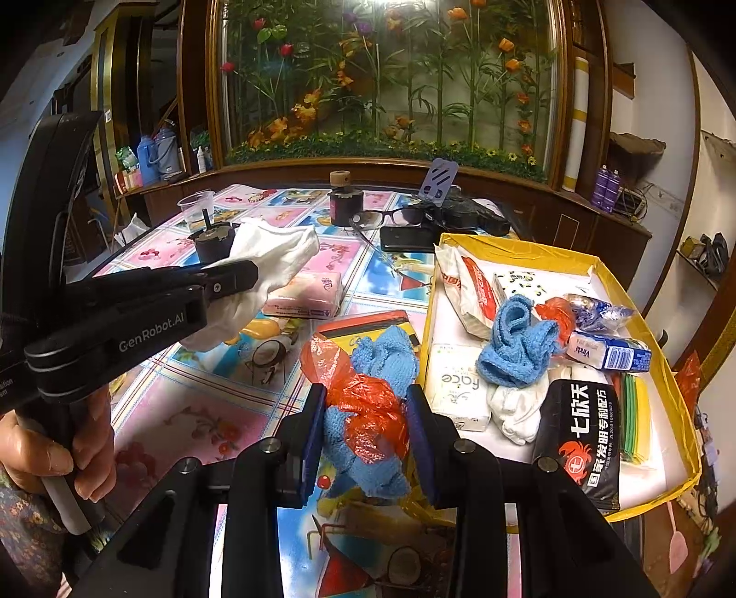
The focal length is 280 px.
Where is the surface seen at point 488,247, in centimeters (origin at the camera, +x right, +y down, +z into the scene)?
(16.2, -9.1, 33.3)

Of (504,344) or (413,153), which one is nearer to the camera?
(504,344)

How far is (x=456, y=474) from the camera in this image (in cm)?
6.7

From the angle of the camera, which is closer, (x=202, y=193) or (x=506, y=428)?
(x=506, y=428)

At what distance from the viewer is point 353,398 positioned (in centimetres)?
11.0

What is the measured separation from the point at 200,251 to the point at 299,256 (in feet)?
0.68

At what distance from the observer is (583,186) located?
103.8cm

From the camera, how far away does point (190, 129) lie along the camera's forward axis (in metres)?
1.19

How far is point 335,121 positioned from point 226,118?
2.237 feet

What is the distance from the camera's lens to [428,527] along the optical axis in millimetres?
131

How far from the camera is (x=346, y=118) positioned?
115.6cm

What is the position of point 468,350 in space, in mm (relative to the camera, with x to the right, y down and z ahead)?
(83, 26, 211)

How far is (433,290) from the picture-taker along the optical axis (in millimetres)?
241

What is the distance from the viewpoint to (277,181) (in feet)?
4.33

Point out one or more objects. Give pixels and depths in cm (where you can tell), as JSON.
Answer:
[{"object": "white sock", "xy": [515, 410], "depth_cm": 14.8}, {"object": "red plastic bag", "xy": [368, 405], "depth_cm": 10.8}, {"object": "blue knitted cloth", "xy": [368, 469], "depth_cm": 9.5}, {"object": "yellow box", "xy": [640, 324]}]

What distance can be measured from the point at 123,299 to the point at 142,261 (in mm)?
447

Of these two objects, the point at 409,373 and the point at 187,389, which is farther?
the point at 187,389

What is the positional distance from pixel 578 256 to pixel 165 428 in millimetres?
496
